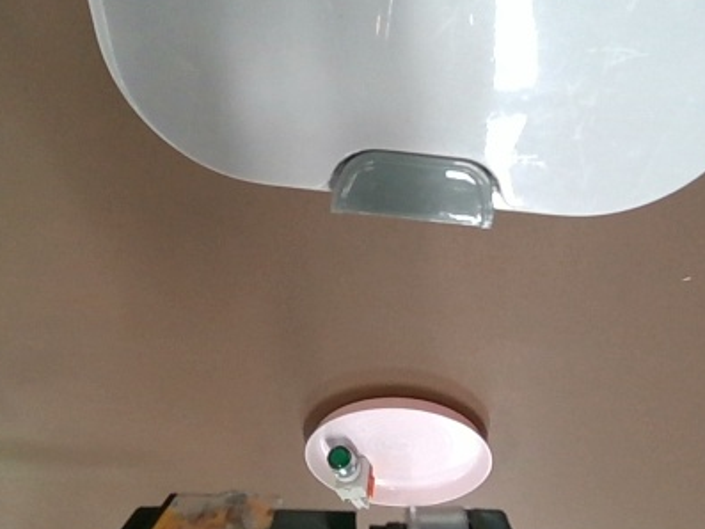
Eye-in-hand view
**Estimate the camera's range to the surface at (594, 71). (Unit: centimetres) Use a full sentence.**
The camera's distance to the surface at (594, 71) comes out to 22.9 cm.

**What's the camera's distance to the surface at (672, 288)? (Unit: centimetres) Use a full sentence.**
The camera's distance to the surface at (672, 288) comes out to 50.7 cm.

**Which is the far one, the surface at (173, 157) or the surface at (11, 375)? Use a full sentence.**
Of the pair the surface at (173, 157) and the surface at (11, 375), the one farther out is the surface at (11, 375).

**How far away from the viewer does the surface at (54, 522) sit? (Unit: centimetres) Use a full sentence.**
The surface at (54, 522) has a depth from the camera of 86.8 cm.

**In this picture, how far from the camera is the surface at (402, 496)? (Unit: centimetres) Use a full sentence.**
The camera's distance to the surface at (402, 496) comes out to 72.1 cm.

